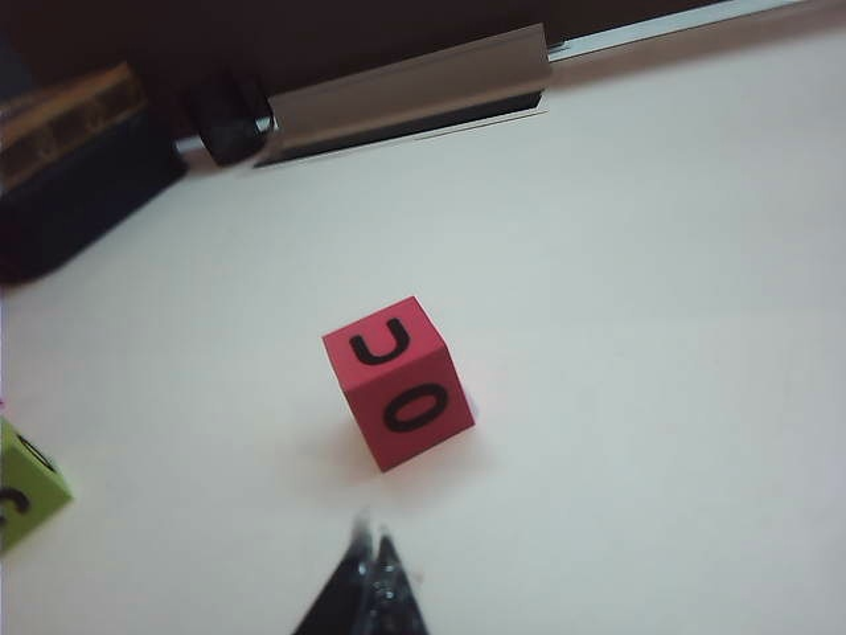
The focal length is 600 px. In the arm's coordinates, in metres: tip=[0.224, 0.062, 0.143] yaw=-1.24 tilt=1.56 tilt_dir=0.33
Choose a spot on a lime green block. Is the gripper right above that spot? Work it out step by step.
Lime green block: pixel (28, 483)
Going straight down, the gripper lands: below the image
Error right in the image ≈ -0.263 m
Error up in the image ≈ 0.167 m
Image right, in the arm's axes = (cos(yaw), sin(yaw)) = (cos(-1.24), sin(-1.24)) = (0.325, -0.946)
Image up, in the arm's axes = (-sin(yaw), cos(yaw)) = (0.946, 0.325)
Move = error right × image right + error up × image up = -0.263 × (0.325, -0.946) + 0.167 × (0.946, 0.325) = (0.073, 0.303) m
Goal = tip + move = (0.224, 0.062) + (0.073, 0.303) = (0.297, 0.365) m
Length of the move = √(0.073² + 0.303²) = 0.312 m
Lined up (within 0.02 m)? 0.312 ≥ 0.02, so no
